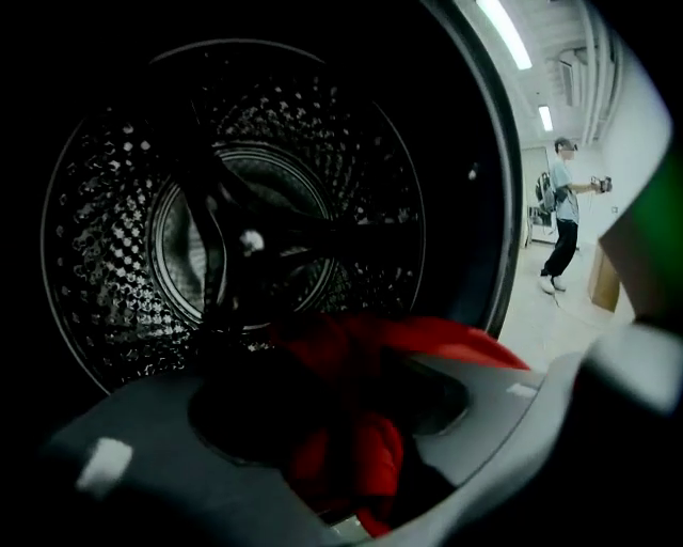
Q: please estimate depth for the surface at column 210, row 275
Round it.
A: Its depth is about 35 cm.
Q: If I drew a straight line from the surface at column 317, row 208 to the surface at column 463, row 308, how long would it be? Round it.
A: About 45 cm.
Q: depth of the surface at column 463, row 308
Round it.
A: Its depth is about 13 cm.
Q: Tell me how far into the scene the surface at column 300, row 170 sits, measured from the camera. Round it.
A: 41 cm from the camera.
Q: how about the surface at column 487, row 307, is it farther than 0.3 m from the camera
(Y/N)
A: N
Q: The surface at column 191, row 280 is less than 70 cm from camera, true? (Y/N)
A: Y
